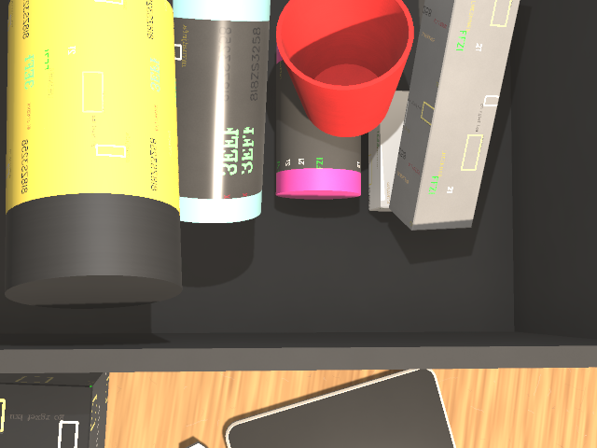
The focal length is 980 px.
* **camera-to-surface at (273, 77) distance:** 726 mm
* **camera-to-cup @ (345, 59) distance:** 662 mm
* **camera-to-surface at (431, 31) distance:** 624 mm
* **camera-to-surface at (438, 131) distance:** 632 mm
